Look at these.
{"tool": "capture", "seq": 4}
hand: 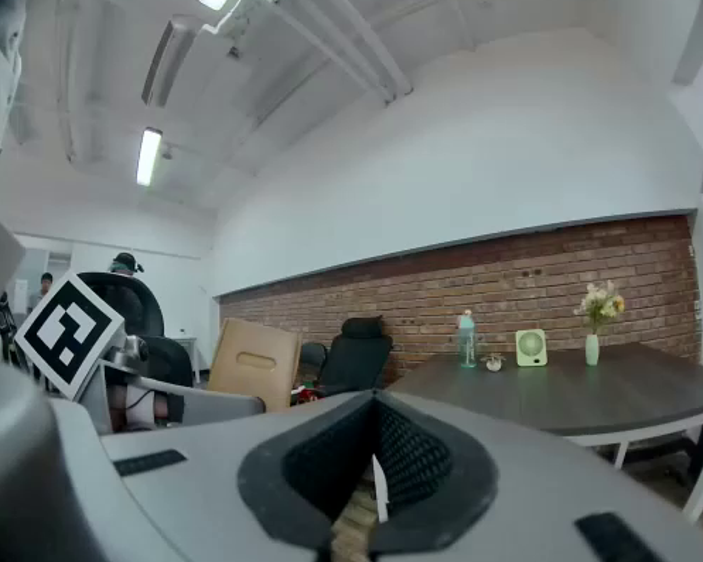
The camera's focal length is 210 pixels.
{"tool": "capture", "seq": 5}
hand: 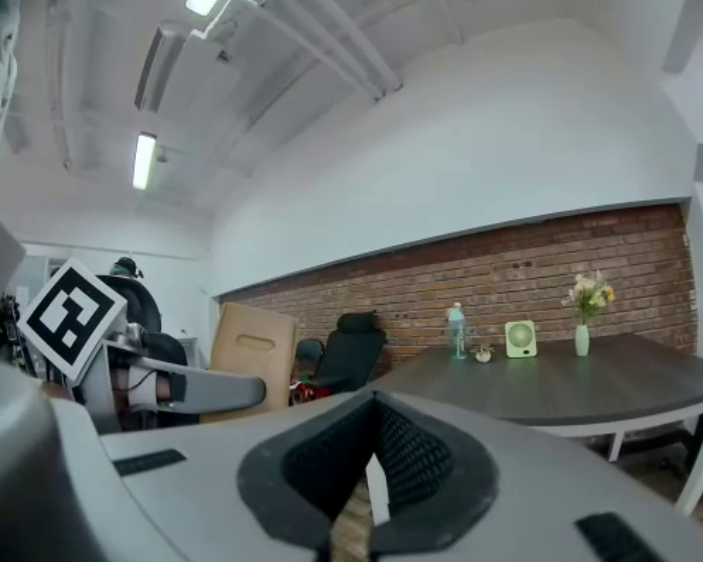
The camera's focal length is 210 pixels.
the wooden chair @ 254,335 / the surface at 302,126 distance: 271.0 centimeters
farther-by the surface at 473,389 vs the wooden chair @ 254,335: 35.7 centimeters
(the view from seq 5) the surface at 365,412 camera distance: 9.2 centimeters
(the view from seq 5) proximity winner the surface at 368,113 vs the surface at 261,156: The surface at 368,113
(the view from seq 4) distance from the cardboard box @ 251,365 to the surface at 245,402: 3.9 centimeters
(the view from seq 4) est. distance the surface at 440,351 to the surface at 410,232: 77.5 centimeters
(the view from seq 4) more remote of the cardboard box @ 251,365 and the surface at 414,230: The surface at 414,230
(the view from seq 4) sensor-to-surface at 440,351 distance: 121.6 centimeters
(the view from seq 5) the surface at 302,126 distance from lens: 215.2 centimeters
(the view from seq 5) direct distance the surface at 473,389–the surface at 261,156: 327.8 centimeters
